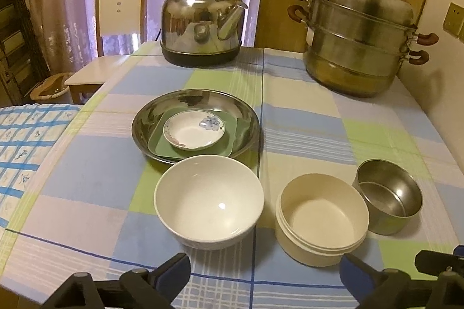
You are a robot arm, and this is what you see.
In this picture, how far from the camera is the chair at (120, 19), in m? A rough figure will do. Close to 1.22 metres.
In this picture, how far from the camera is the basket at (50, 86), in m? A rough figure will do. Close to 1.37 metres.
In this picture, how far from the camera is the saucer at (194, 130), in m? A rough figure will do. Close to 0.45 metres.
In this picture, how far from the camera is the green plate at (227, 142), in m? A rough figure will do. Close to 0.43 metres.
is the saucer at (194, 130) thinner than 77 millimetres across no
